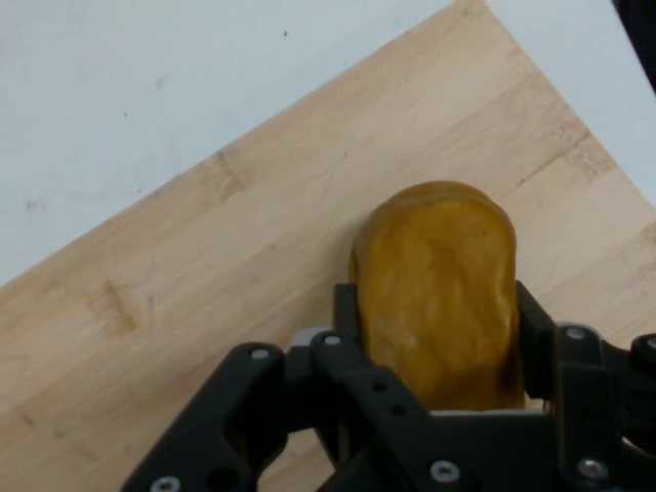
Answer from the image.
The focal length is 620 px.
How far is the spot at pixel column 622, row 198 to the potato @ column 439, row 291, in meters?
0.079 meters

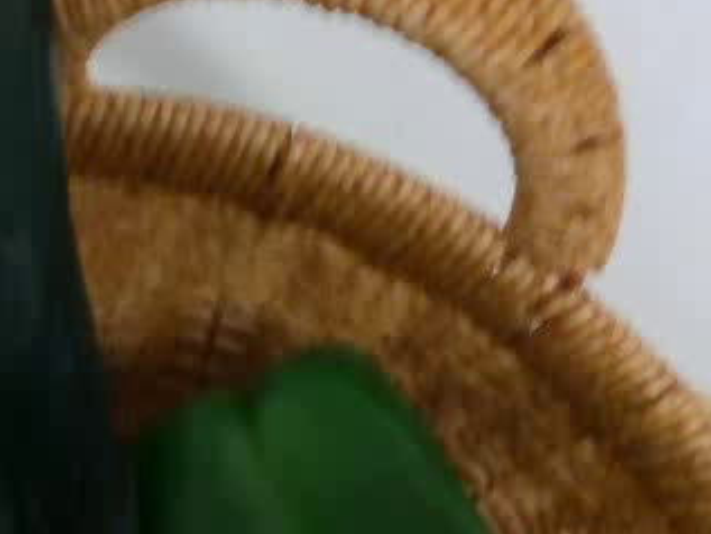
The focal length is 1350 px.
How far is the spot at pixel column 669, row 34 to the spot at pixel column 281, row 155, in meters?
0.161 meters

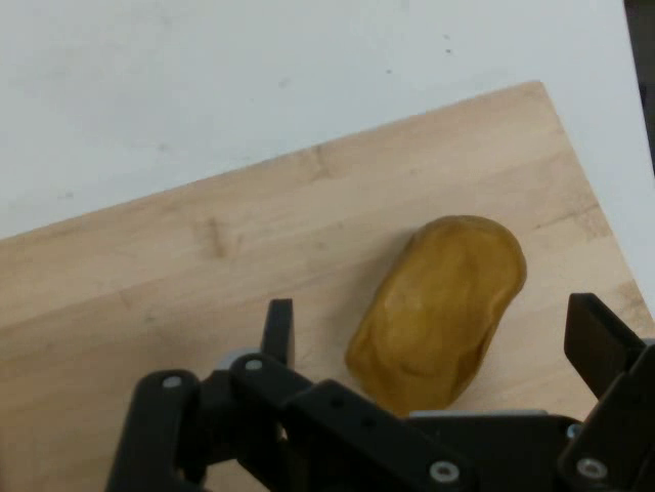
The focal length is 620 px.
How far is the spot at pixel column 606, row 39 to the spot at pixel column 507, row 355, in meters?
0.159 meters

